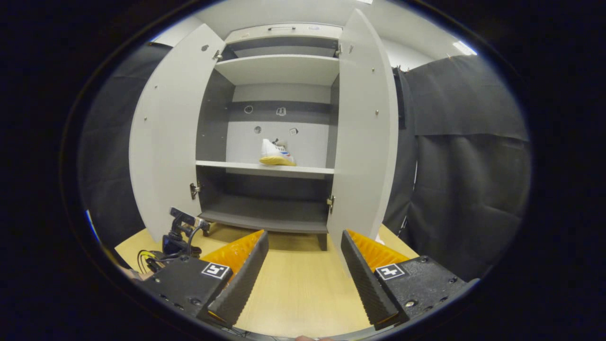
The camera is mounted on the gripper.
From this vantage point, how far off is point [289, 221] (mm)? approx. 482 mm
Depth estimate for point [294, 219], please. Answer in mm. approx. 498 mm
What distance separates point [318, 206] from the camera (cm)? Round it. approx. 63 cm
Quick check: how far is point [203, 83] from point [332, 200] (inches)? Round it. approx. 24 in
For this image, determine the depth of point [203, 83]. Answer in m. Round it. approx. 0.34 m
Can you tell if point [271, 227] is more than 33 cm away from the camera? yes
